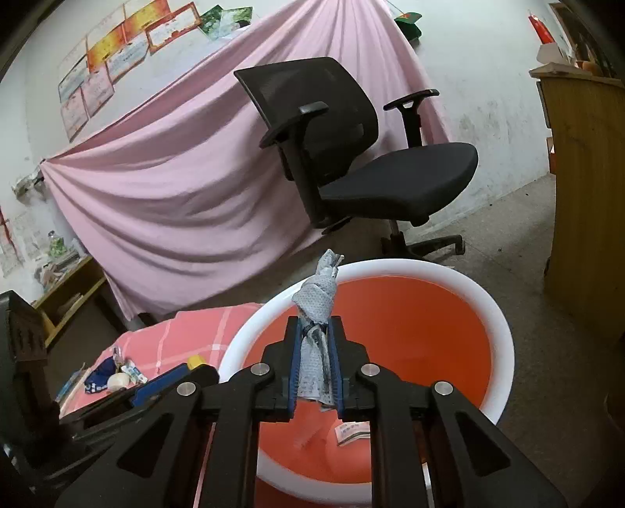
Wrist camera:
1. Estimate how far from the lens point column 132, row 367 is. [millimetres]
roughly 259 millimetres
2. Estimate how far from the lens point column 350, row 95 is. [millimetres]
roughly 726 millimetres
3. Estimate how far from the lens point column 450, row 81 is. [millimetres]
roughly 811 millimetres
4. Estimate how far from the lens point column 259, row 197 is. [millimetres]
roughly 935 millimetres
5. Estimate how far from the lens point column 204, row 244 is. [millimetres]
roughly 954 millimetres
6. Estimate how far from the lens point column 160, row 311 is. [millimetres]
roughly 1014 millimetres
